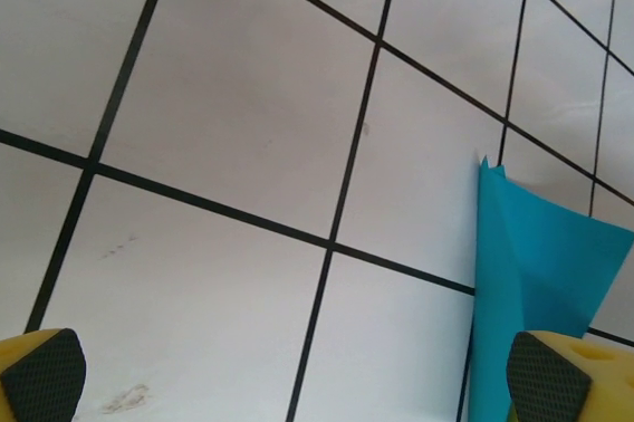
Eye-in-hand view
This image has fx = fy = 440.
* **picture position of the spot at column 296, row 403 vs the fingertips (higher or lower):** Lower
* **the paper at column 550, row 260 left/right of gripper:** Right
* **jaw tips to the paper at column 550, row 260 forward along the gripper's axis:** 145 mm
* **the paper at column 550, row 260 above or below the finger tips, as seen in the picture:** Above
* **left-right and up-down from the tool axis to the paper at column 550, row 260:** Right by 152 mm, then down by 80 mm
